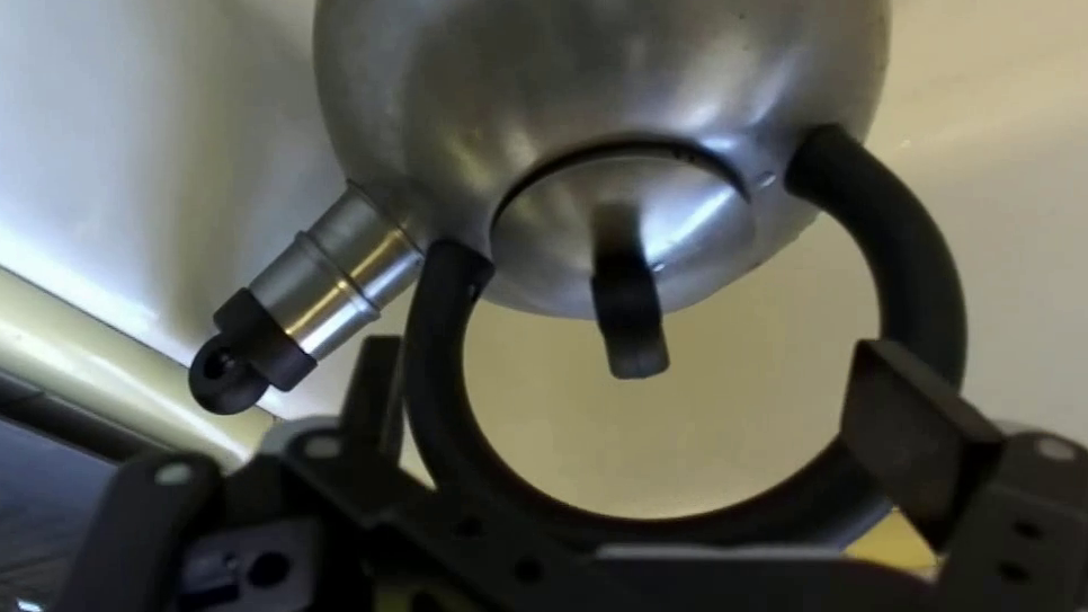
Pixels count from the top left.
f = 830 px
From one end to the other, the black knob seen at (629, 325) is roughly 34 millimetres.
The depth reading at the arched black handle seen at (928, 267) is 194 millimetres.
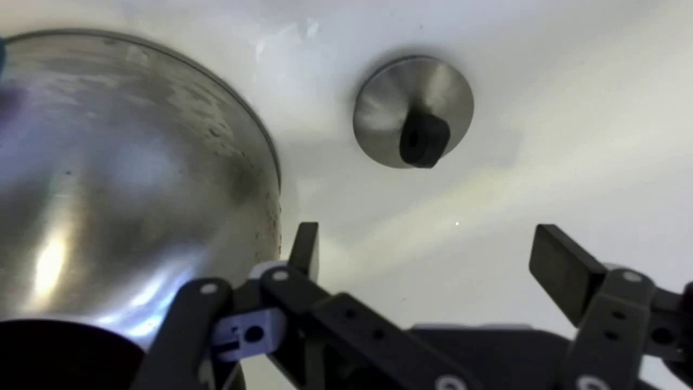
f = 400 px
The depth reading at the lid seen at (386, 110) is 240 millimetres.
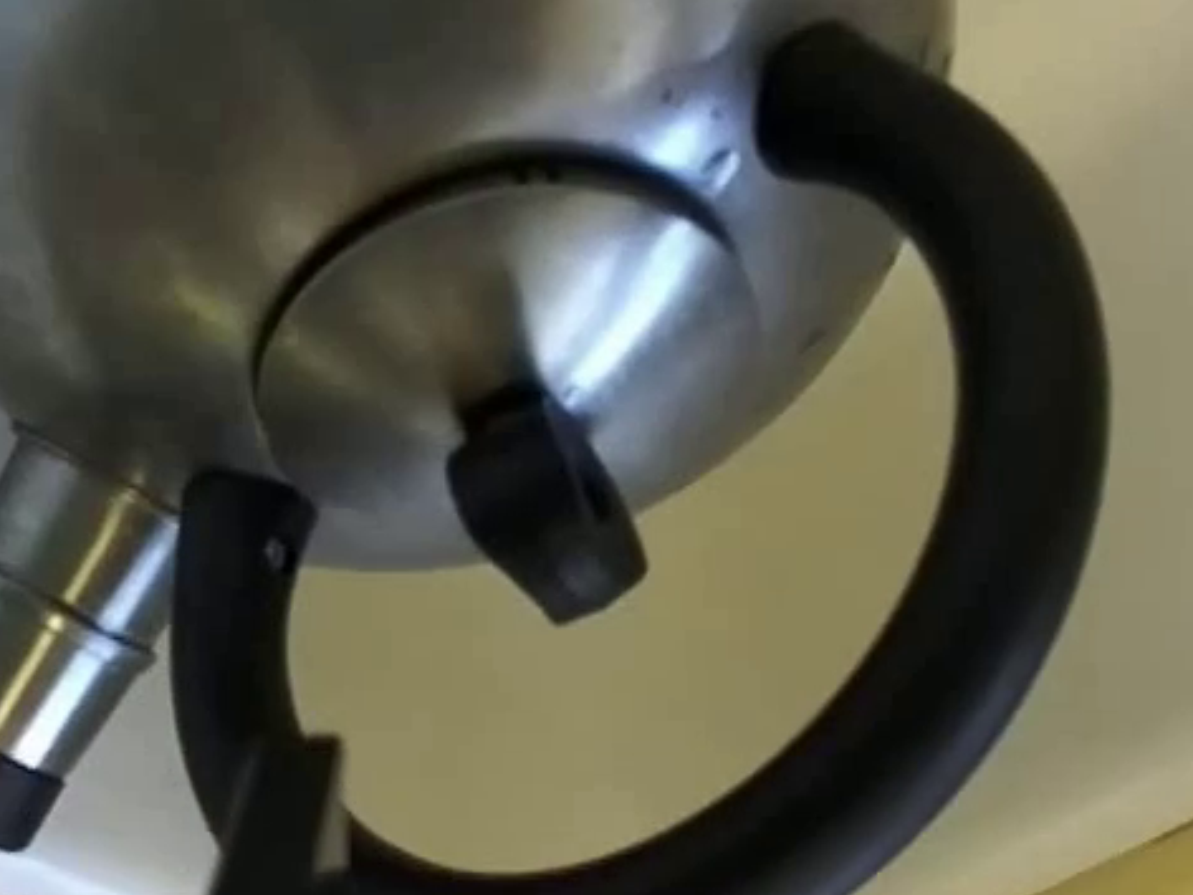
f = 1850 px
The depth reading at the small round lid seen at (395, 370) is 263 millimetres.
